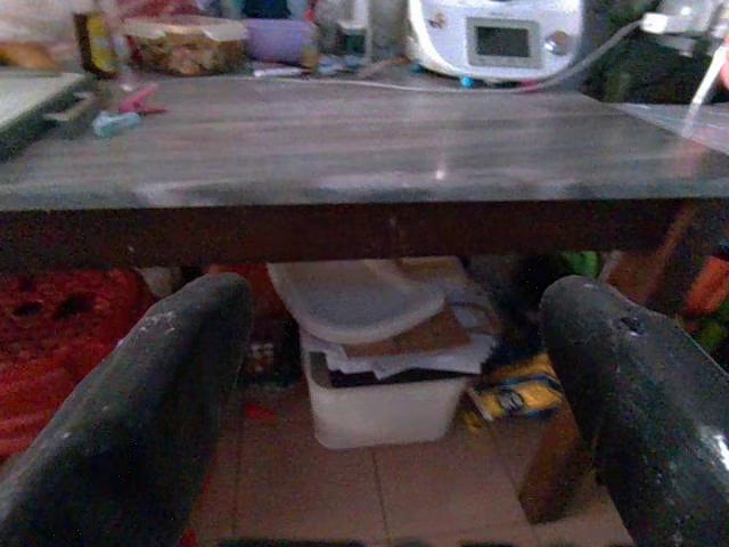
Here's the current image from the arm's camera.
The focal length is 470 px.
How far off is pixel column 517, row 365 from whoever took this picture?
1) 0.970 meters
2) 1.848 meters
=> 1
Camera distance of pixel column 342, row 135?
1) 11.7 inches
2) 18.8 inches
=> 2
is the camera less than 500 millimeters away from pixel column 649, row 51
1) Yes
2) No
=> 2
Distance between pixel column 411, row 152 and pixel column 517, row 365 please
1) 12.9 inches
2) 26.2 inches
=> 2
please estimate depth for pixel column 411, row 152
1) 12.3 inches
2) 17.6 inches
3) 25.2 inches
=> 2
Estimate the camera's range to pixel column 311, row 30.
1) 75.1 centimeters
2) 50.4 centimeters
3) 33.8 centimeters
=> 1
